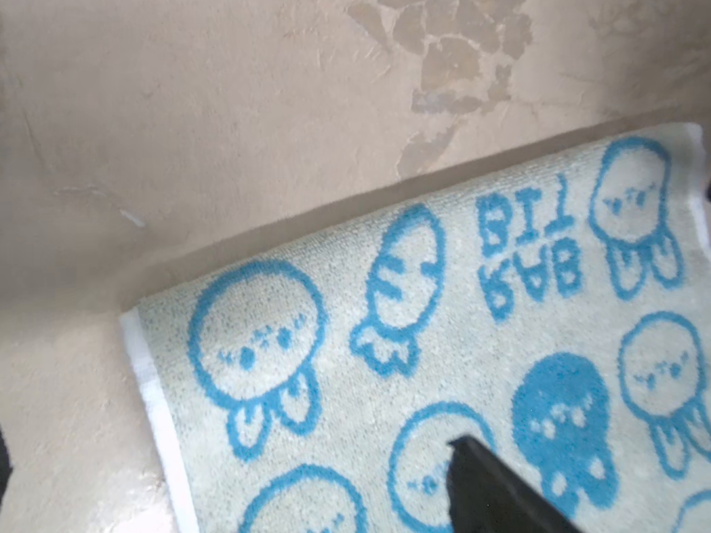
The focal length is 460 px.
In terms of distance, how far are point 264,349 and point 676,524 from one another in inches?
8.42

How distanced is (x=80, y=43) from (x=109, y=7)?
1.6 cm

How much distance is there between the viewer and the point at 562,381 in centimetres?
23.6

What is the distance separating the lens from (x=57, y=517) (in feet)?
0.461

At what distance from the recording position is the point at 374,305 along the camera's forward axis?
0.625ft

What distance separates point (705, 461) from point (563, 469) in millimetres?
81

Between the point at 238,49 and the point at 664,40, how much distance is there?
8.27 inches

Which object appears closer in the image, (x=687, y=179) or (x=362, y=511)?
(x=362, y=511)

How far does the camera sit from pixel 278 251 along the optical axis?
17.0cm

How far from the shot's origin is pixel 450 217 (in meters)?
0.204

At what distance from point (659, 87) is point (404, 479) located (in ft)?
0.677

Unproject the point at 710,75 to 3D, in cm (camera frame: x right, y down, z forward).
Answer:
(16.6, -9.0, 27.0)

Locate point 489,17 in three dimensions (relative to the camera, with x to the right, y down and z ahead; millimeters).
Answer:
(55, -101, 208)

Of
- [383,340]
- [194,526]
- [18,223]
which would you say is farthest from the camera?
[383,340]

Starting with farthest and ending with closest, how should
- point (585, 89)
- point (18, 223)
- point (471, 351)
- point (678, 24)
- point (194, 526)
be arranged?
point (678, 24)
point (585, 89)
point (471, 351)
point (194, 526)
point (18, 223)

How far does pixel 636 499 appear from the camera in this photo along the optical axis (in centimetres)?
26.0

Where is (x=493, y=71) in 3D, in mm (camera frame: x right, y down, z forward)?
(56, -79, 210)

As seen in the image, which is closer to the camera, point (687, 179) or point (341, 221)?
point (341, 221)

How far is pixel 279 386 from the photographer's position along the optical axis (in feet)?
0.572

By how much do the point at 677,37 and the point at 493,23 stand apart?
4.10 inches

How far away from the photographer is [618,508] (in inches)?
10.06

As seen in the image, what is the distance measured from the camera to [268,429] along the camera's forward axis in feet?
0.570

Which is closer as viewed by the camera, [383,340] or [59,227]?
[59,227]
